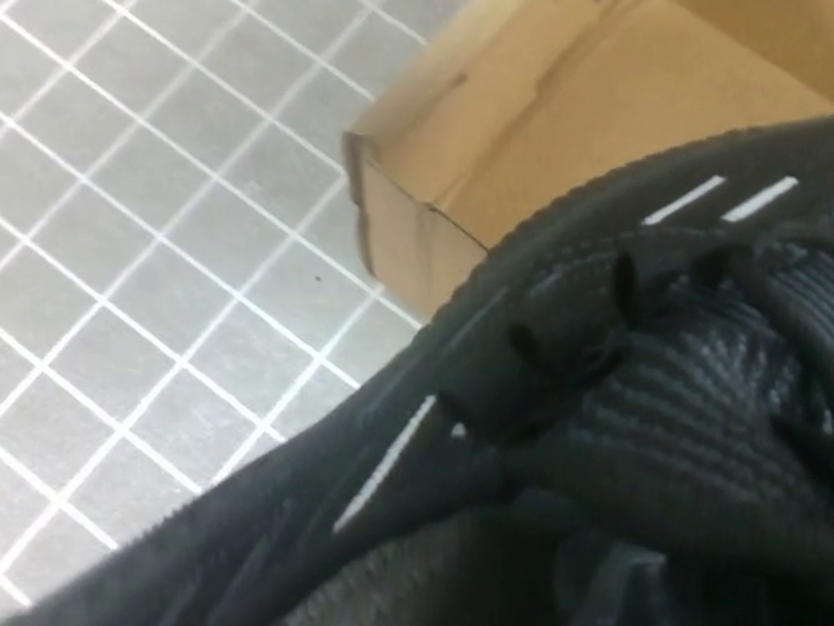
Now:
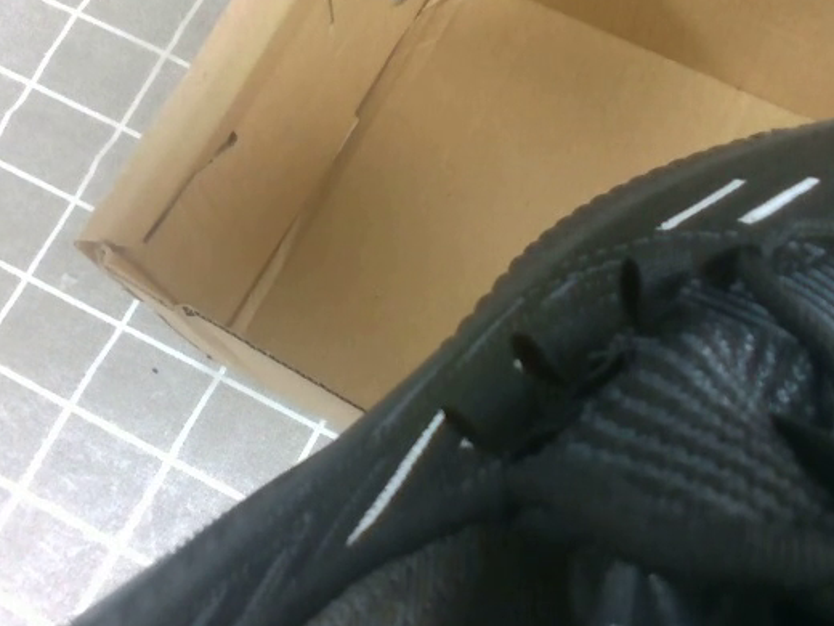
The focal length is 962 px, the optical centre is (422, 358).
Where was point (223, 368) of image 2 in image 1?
[381, 286]
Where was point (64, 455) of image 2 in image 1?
[227, 337]
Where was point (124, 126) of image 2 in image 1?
[324, 61]
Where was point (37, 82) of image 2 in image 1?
[252, 8]
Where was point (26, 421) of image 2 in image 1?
[197, 302]
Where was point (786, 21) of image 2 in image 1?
out of view
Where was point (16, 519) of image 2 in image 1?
[175, 385]
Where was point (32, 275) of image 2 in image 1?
[221, 176]
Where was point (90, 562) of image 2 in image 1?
[236, 435]
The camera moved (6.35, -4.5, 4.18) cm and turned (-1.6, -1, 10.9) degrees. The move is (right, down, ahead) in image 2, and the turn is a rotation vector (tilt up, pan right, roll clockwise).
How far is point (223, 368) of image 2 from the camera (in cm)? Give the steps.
In image 1: (381, 286)
Lens distortion: small
With the camera's turn undone = (381, 286) rotated by (1.6, 1, -10.9) degrees = (382, 267)
Disparity in x = 382 - 223 = 159 px
Pixels from centre = 382 - 422 = -40 px
Depth = (focal length * move right - pixels from centre * move ahead) / disparity = (962 * 6.35 - (-40) * 4.18) / 159 = (6108.7 - (-167.2)) / 159 = 6275.9 / 159 = 39.5 cm
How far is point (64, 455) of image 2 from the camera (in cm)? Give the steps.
In image 1: (227, 337)
Lens distortion: small
With the camera's turn undone = (227, 337) rotated by (1.6, 1, -10.9) degrees = (241, 346)
Disparity in x = 241 - 64 = 177 px
Pixels from centre = 241 - 422 = -181 px
Depth = (focal length * move right - pixels from centre * move ahead) / disparity = (962 * 6.35 - (-181) * 4.18) / 177 = (6108.7 - (-756.58)) / 177 = 6865.28 / 177 = 38.8 cm
